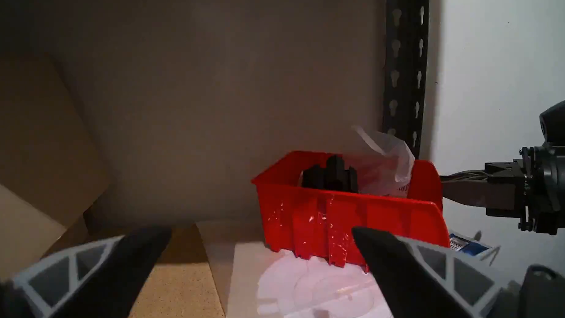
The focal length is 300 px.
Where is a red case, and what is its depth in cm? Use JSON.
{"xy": [309, 223], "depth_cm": 25.1}
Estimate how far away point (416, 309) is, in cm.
7.4
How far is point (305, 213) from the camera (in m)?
0.249
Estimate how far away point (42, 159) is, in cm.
26.4
